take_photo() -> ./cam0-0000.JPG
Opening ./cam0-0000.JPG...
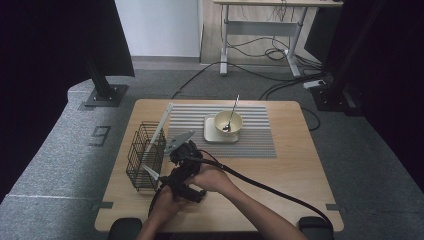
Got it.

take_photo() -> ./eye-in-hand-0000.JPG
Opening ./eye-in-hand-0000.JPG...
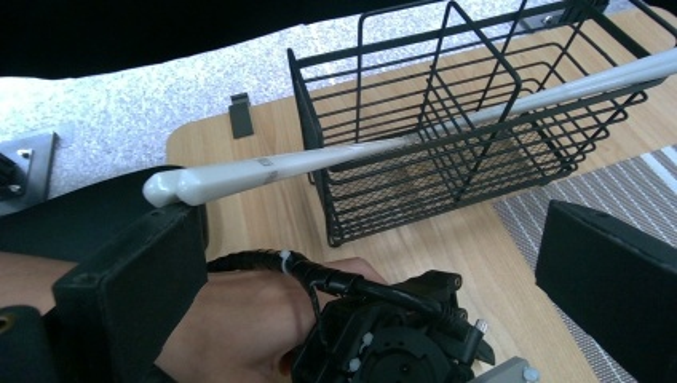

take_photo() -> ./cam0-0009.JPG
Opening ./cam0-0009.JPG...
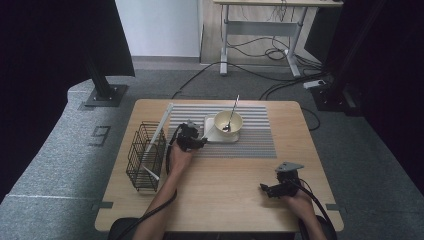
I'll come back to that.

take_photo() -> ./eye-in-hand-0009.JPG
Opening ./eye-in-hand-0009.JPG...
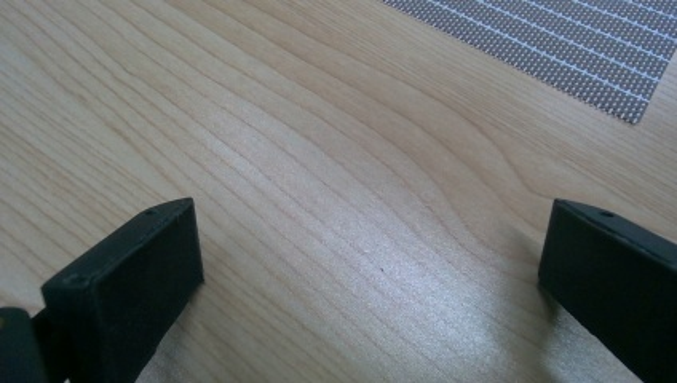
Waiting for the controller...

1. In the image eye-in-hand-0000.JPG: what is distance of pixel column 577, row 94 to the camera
About 0.211 m.
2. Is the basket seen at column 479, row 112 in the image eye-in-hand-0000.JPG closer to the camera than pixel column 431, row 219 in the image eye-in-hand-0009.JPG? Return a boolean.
False
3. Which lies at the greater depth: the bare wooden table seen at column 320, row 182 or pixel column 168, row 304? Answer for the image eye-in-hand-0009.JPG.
The bare wooden table seen at column 320, row 182.
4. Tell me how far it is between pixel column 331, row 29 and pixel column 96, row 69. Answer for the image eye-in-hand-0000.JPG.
About 0.860 m.
